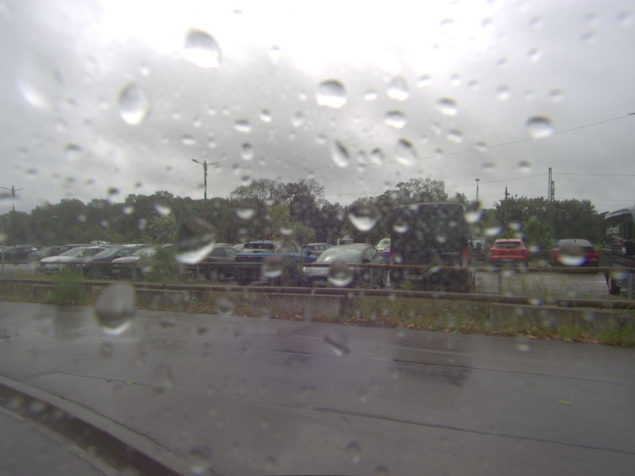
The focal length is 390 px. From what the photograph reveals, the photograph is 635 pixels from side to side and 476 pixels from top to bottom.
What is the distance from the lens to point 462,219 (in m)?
9.70

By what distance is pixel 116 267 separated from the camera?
1491cm

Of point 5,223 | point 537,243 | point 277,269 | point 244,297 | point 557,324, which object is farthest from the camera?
point 537,243

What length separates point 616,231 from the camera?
11.0m

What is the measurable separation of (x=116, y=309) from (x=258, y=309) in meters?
3.50

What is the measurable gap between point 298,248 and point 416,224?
3298 mm

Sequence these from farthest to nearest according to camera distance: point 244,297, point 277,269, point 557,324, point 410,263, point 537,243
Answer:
point 537,243
point 277,269
point 244,297
point 410,263
point 557,324

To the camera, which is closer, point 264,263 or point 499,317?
point 499,317

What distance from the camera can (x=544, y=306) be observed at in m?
6.49

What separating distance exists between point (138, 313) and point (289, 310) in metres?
3.18

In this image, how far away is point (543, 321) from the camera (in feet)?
19.2

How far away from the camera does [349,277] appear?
10.8 meters

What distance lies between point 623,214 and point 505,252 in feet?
30.6

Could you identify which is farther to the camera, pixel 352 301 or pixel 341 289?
pixel 341 289

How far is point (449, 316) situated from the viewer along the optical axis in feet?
21.8

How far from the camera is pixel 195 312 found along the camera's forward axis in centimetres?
807

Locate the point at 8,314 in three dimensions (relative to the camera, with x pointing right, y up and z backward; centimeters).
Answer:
(-671, -160, -829)

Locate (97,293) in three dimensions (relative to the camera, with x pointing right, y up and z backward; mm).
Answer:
(-6774, -1632, -11779)

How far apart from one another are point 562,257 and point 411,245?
12588mm

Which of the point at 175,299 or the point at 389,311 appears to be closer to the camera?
the point at 389,311

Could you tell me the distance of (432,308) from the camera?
7.02 m

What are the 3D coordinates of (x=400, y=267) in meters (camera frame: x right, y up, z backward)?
(2.07, -0.71, -9.75)

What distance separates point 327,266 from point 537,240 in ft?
96.5
